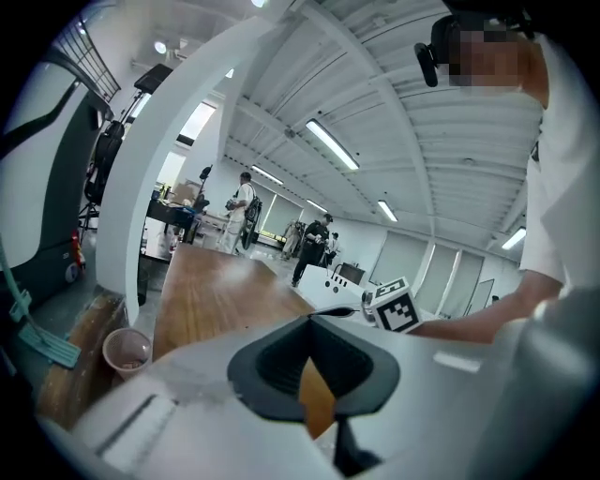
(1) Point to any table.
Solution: (215, 292)
